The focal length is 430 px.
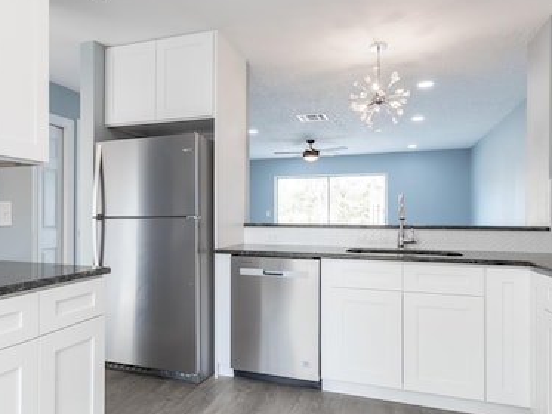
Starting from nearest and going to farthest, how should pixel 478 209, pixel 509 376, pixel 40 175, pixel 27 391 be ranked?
1. pixel 27 391
2. pixel 509 376
3. pixel 40 175
4. pixel 478 209

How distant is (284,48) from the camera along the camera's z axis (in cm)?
347

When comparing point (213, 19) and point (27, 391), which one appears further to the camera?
point (213, 19)

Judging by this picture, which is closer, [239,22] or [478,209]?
[239,22]

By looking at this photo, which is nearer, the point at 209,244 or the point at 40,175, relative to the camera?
the point at 209,244

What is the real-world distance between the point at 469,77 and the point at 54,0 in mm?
3742

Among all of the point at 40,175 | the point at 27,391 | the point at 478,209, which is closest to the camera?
the point at 27,391

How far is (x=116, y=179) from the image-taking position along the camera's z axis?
299cm

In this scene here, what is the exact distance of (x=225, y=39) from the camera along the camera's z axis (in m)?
3.21

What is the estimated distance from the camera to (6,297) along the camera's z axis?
134 centimetres

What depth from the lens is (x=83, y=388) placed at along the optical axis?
1706 millimetres

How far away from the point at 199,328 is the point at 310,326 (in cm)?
76

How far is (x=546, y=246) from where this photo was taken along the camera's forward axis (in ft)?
9.79

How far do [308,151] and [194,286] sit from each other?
16.1 feet

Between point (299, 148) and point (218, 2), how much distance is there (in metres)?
5.99

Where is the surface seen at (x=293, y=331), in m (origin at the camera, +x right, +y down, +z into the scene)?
(0.10, 0.83, 2.87)

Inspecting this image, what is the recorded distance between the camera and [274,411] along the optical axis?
2513mm

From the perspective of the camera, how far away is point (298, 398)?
8.92 ft

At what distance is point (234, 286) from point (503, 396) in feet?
5.59

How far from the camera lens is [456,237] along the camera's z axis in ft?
10.5

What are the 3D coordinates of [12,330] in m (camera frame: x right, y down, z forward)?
(-0.90, 0.42, 1.37)

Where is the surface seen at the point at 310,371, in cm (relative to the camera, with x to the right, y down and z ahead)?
(21, 109, 284)

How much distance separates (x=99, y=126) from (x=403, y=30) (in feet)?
7.76
